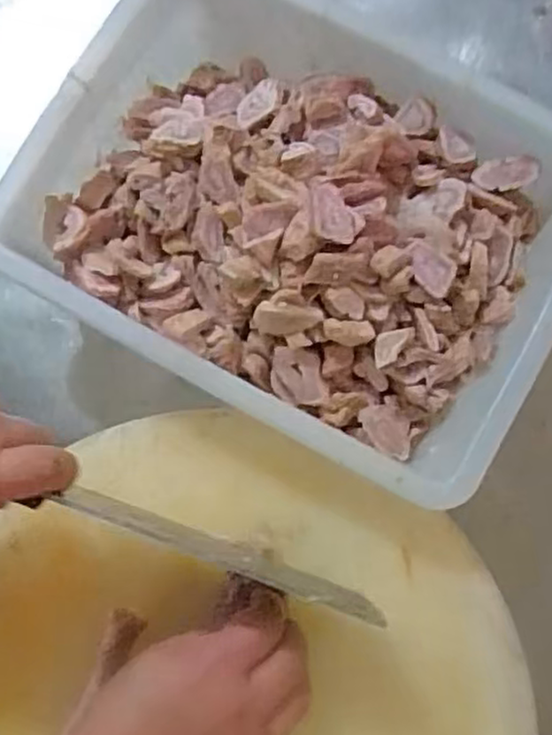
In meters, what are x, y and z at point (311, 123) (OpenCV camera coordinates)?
(0.026, -0.179, 0.511)

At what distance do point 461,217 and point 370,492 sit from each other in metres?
0.204

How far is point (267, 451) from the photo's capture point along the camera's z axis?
0.492m

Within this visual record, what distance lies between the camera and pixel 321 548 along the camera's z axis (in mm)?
480

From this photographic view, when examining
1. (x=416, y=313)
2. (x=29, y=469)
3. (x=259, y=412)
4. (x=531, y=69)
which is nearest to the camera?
(x=29, y=469)

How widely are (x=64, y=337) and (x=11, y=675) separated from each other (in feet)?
0.790

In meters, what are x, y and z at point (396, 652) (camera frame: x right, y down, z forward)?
(0.079, 0.187, 0.472)

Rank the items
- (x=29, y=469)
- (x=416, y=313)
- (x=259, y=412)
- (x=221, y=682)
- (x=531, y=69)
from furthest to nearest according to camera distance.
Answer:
1. (x=531, y=69)
2. (x=416, y=313)
3. (x=259, y=412)
4. (x=221, y=682)
5. (x=29, y=469)

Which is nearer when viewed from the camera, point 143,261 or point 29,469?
point 29,469

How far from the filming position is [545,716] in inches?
29.12

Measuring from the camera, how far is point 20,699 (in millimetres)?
462

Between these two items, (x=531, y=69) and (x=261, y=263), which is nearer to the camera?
(x=261, y=263)

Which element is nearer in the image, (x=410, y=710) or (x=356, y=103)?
(x=410, y=710)

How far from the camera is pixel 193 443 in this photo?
48.7 cm

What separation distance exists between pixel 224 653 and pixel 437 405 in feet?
0.731

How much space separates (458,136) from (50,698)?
1.562ft

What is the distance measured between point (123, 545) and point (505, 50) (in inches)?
21.33

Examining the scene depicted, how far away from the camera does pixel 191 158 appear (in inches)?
20.03

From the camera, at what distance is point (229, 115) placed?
546 millimetres

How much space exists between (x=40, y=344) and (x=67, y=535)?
155 millimetres

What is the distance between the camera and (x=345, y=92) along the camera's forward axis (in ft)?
1.711

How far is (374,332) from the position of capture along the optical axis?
490 mm

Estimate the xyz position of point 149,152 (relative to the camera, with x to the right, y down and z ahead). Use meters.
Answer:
(-0.092, -0.156, 0.506)
